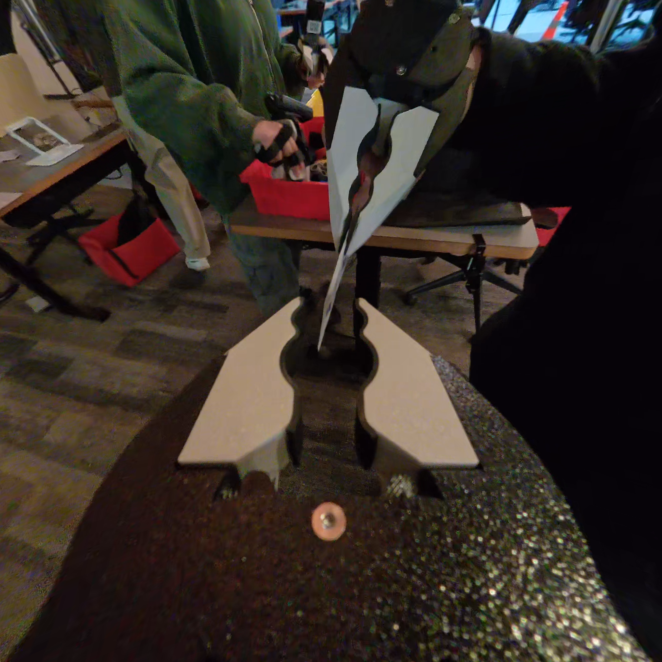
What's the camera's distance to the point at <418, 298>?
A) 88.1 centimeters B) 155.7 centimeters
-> B
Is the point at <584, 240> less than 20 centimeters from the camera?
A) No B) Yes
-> A
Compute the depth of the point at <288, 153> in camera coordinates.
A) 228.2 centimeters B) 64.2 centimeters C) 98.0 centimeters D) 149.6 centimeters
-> B
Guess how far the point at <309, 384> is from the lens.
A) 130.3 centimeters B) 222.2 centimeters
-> A
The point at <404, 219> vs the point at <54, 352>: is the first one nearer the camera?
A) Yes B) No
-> A
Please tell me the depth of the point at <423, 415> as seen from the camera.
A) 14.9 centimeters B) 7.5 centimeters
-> B
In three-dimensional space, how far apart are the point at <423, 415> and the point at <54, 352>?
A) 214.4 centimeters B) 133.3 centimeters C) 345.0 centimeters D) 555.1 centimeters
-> A
